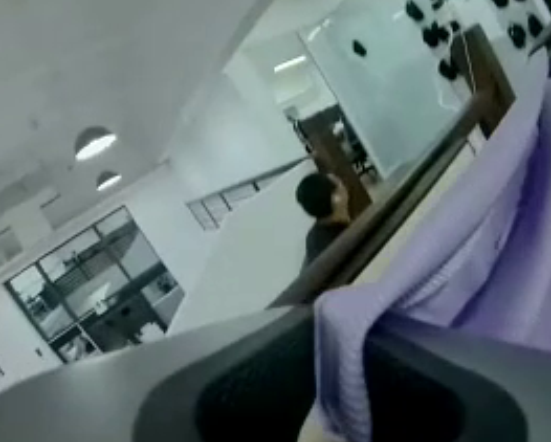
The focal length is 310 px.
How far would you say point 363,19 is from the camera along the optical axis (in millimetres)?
3215

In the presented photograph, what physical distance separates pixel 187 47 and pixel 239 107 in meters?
0.874

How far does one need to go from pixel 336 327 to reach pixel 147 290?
673.4cm

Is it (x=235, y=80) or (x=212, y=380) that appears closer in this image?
(x=212, y=380)

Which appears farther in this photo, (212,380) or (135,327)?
(135,327)

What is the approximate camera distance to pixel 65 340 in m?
5.745

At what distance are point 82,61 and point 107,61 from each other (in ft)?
1.069

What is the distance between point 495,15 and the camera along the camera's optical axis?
213.2 centimetres

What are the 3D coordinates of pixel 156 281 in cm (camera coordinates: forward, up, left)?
(622.7, -123.4, 234.0)

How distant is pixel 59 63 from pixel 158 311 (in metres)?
4.729

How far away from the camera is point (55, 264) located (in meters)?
5.553

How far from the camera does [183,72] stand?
10.401ft

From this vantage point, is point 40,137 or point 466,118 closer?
point 466,118

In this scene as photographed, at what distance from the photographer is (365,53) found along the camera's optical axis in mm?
3490

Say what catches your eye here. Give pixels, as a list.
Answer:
- cloth [516, 252]

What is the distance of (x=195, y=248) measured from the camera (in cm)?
616.6

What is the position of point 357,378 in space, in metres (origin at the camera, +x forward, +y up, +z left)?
(0.096, -0.050, -0.024)

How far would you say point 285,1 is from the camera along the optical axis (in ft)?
11.108
